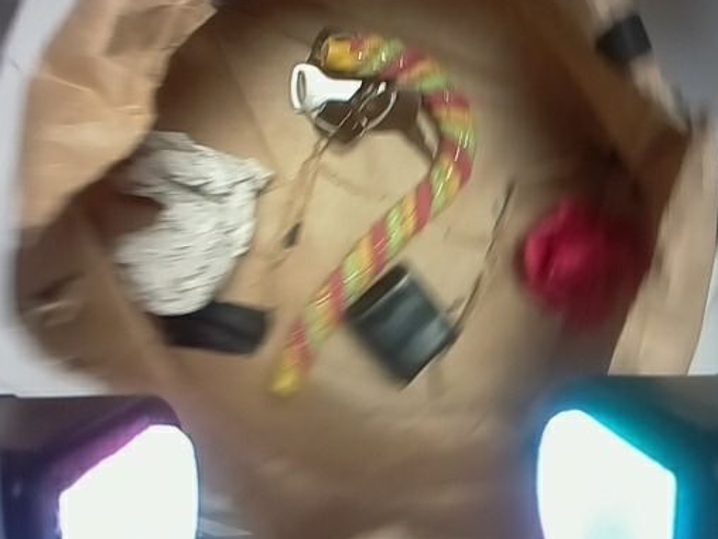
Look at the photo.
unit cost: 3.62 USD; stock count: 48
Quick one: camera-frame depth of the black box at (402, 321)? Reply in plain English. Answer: 230 millimetres or so.
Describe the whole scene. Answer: The view looks down into what seems to be an open brown paper bag or box holding assorted items. Among them are a striped, cane-shaped object, a crumpled pale item with dark marks, some dark objects and a blurry red thing. Two brightly glowing gripper tips show at the bottom corners.
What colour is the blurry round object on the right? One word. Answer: Red
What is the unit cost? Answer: 3.62 USD
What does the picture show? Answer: It shows a gripper's view of a brown paper-like container with several small, mixed objects inside.
